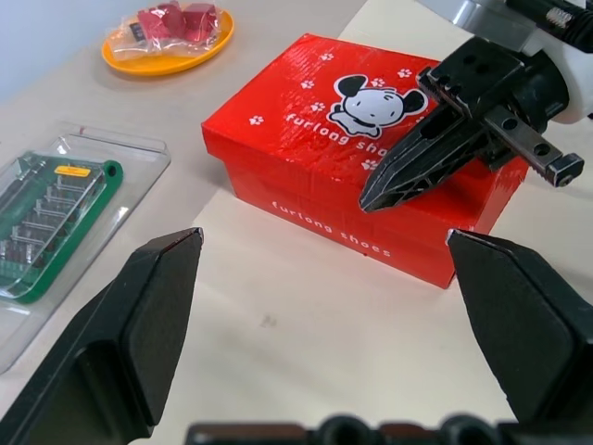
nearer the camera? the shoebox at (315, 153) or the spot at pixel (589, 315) the spot at pixel (589, 315)
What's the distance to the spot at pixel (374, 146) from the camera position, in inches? 9.5 inches
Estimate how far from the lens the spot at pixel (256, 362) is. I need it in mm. 238 millimeters
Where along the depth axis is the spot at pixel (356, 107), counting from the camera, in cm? 26.7 centimeters
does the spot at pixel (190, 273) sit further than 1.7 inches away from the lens yep
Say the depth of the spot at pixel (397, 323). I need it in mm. 244 millimeters
